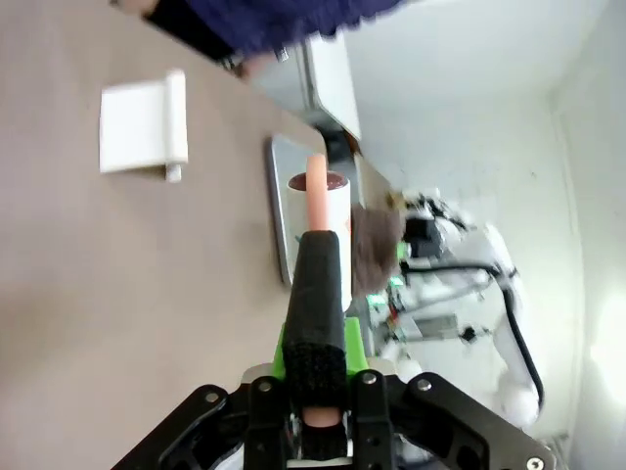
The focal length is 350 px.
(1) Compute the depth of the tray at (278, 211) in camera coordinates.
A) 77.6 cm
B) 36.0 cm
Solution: A
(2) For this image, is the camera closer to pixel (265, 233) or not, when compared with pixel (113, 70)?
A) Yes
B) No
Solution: B
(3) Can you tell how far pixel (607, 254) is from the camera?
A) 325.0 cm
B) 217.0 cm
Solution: B
